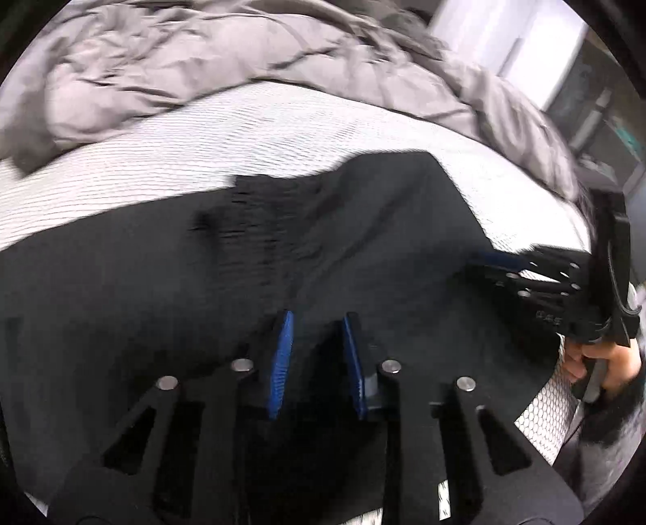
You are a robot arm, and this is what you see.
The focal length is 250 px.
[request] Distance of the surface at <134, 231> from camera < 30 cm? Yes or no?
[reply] yes
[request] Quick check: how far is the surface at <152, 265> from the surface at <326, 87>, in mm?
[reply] Straight line: 410 mm.
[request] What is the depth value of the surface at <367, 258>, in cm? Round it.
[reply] Estimated at 17 cm.
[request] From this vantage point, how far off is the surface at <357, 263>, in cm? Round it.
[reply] Approximately 17 cm.
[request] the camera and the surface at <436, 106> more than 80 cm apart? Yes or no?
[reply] no
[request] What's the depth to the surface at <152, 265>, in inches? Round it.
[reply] Approximately 6 in.
